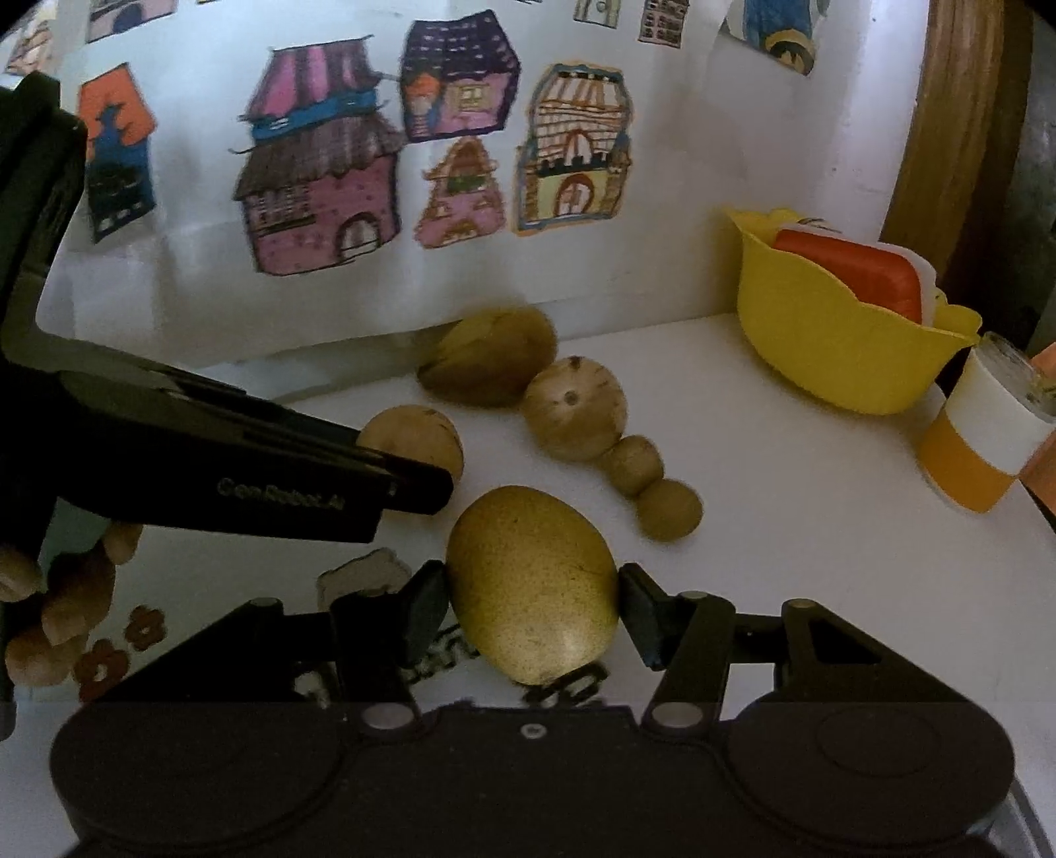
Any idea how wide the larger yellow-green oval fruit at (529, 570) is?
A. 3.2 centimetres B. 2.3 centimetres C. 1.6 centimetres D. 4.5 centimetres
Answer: D
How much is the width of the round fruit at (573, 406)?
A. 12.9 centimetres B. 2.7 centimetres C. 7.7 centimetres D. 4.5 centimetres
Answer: D
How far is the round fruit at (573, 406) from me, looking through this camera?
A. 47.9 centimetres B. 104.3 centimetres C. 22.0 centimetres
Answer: C
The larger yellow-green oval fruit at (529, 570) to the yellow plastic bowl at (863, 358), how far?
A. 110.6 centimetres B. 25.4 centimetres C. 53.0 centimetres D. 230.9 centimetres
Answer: B
